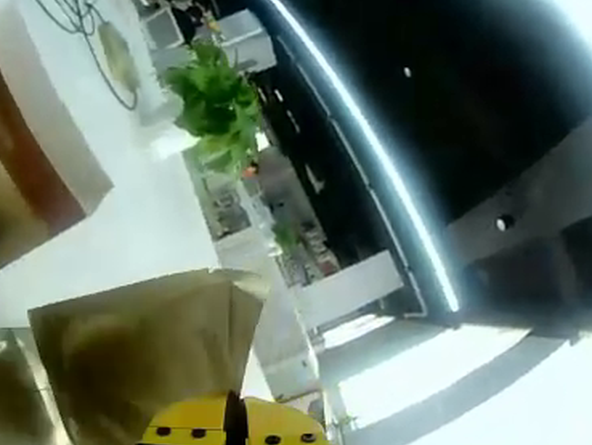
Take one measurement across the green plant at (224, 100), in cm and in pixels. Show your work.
Real size ≈ 19.8 cm
Endpoints: (184, 128), (251, 83)
Size in pixels = √((251 - 184)² + (128 - 83)²) = 81 px
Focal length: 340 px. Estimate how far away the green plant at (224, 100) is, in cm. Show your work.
Depth = focal length × real size / size in pixels = 340 × 19.8 / 81 = 83.1 cm
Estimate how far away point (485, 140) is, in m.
2.21
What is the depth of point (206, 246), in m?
1.01
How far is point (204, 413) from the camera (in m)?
0.09
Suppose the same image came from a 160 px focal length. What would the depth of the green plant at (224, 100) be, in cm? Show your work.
Depth = focal length × real size / size in pixels = 160 × 19.8 / 81 = 39.1 cm
